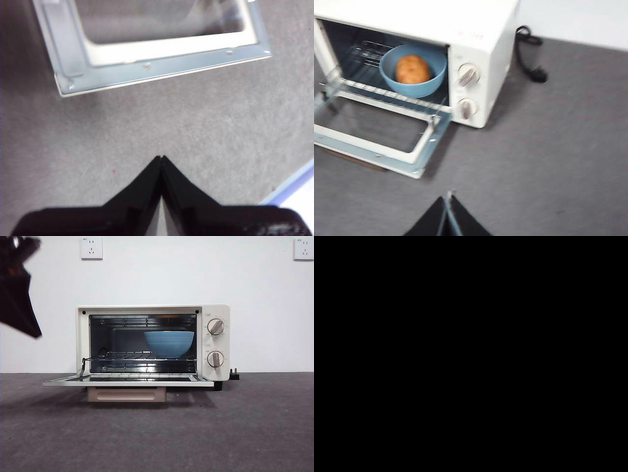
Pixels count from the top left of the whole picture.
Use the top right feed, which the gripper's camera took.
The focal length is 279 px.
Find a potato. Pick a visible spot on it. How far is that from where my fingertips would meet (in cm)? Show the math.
Where the fingertips would meet: pixel (448, 202), depth ~ 13.4 cm
Potato: pixel (413, 69), depth ~ 49.0 cm
Forward = object depth - fingertip depth = 49.0 - 13.4 = 35.6 cm
Right of the fingertips ~ -6.1 cm
Down from the fingertips ~ -16.4 cm
Straight-line distance = sqrt(forward**2 + right**2 + down**2) = sqrt(35.6**2 + (-6.1)**2 + (-16.4)**2) = 39.7 cm
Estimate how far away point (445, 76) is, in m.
0.550
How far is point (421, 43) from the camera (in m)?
0.524
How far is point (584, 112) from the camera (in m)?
0.610
